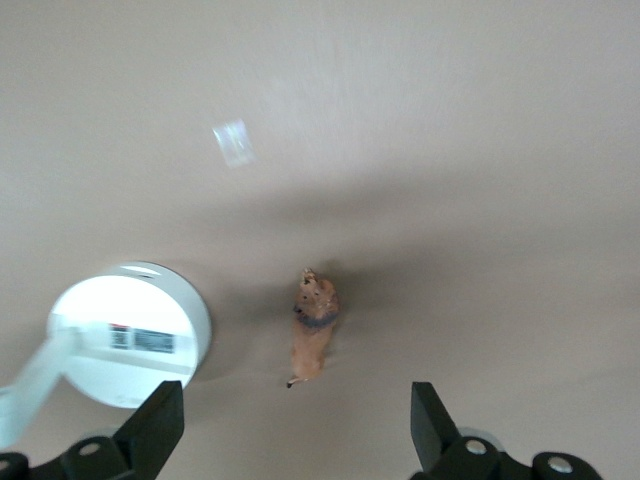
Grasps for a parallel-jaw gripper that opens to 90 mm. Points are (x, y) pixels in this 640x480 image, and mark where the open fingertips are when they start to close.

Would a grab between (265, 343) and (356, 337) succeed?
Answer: Yes

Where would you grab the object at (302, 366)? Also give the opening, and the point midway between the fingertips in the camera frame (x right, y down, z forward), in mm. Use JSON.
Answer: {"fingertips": [[279, 320], [345, 329]], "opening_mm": 50, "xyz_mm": [-8, 60, 290]}

